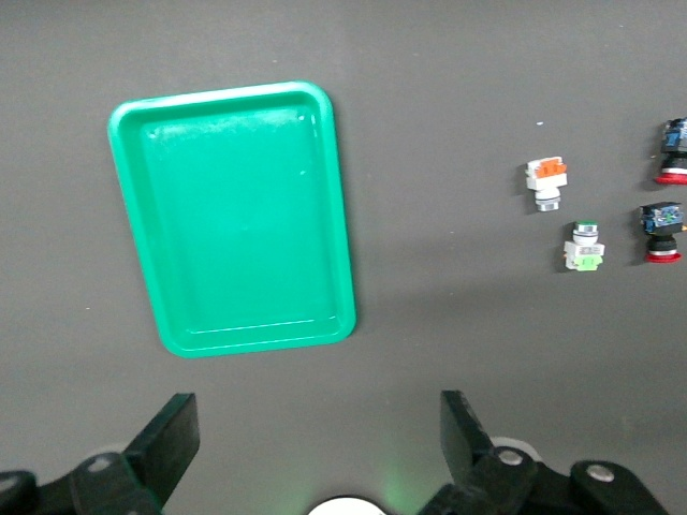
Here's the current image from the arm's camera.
1. Find which of the spot at pixel x=574, y=299 and the spot at pixel x=592, y=500 lies farther from the camera.
The spot at pixel x=574, y=299
2. From this vantage point, how far off is the spot at pixel x=478, y=409?
Around 626 mm
3. In this picture, how far from the camera is the spot at pixel x=429, y=96?
Around 503 mm
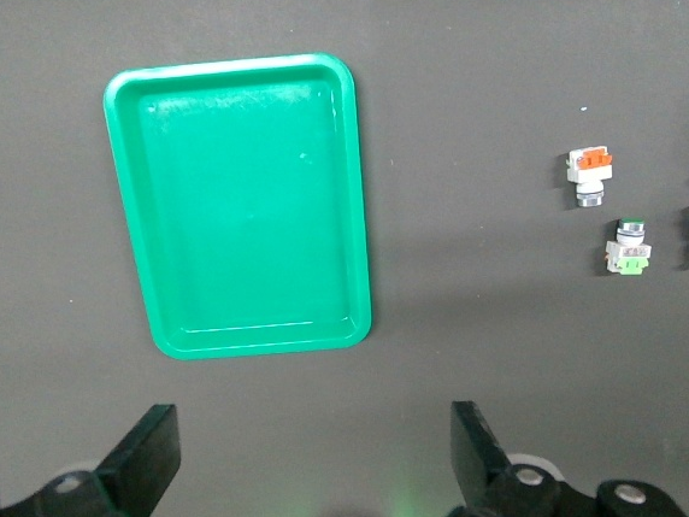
4. From this vantage point, how far off is the spot at pixel x=34, y=13?
Around 485 mm
5. In this picture, how far from the camera is the spot at pixel x=500, y=30?
Around 494 mm
